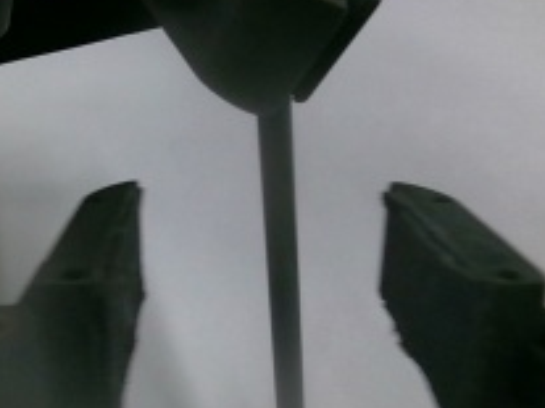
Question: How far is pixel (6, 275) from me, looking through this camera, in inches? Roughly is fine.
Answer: about 10 in

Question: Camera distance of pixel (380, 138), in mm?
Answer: about 306 mm

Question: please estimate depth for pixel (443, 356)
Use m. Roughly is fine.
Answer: about 0.08 m

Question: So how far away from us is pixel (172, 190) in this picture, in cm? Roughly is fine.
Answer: about 29 cm

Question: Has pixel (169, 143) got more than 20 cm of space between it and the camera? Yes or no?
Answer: yes

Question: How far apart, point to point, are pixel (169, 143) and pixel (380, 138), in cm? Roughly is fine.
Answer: about 11 cm

